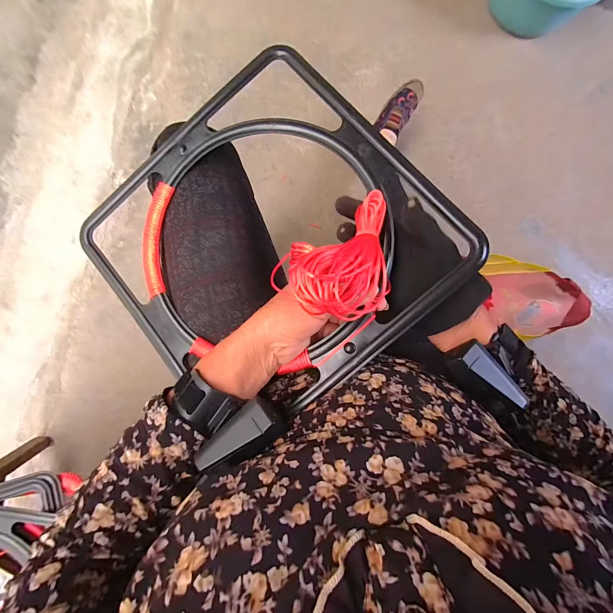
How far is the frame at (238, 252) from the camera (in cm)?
31.0
